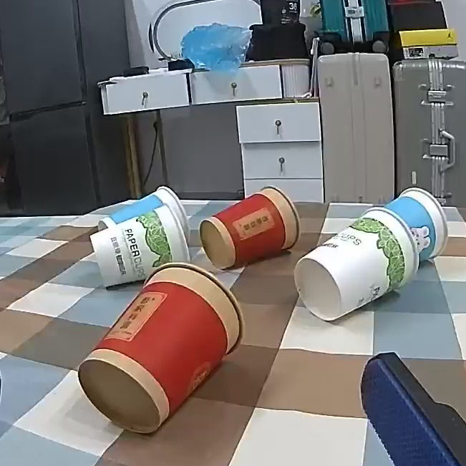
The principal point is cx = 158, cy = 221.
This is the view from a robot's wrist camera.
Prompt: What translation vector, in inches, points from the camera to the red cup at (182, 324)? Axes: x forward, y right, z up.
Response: (9.4, 0.0, -1.9)

